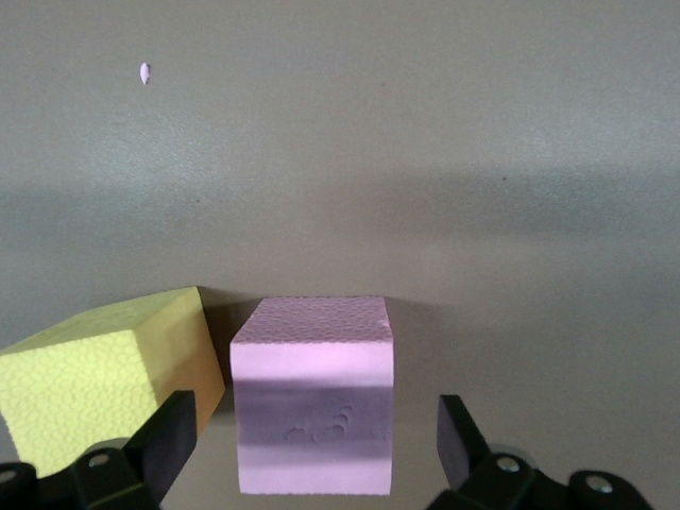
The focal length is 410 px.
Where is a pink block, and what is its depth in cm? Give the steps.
Pixel: (312, 358)
Opposite edges: (235, 395), (392, 395)
Size in pixels = 392 - 235 = 157 px
Real size: about 5.8 cm
Distance from the camera = focal length * real size / size in pixels = 410 * 5.8 / 157 = 15.1 cm
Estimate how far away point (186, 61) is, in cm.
18.9
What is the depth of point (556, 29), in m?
0.182
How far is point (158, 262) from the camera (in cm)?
20.7
